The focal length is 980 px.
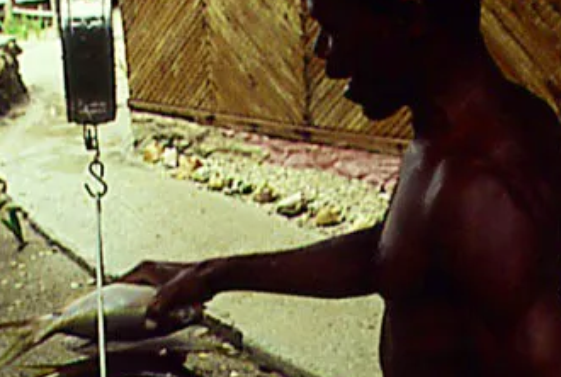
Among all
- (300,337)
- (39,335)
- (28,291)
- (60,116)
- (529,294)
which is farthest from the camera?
(60,116)

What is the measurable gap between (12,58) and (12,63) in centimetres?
6

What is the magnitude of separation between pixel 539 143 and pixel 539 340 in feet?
1.05

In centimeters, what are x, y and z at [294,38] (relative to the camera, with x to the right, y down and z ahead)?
(12, -125, 814)

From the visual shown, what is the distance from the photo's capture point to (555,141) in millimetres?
1540

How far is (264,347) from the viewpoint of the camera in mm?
4896

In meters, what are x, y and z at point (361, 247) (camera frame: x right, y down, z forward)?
(0.16, 0.12, 1.91)

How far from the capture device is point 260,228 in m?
6.65

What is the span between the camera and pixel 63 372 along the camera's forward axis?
1933 millimetres

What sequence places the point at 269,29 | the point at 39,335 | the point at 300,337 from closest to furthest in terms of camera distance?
the point at 39,335 → the point at 300,337 → the point at 269,29

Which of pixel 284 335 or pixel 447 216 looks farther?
pixel 284 335

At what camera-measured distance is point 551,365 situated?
4.42ft

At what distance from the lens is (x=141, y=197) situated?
7.52m

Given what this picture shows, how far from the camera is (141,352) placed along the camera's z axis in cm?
192

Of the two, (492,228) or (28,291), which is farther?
(28,291)

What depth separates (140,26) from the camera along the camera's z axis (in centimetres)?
952

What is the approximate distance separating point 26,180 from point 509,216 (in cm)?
743

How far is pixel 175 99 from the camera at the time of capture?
30.7 ft

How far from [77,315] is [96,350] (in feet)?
0.35

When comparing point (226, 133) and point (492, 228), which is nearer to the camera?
point (492, 228)

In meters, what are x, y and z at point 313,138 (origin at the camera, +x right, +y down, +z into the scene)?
(0.28, -0.42, 8.18)

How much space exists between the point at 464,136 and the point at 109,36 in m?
0.85

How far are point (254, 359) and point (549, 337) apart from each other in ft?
12.1
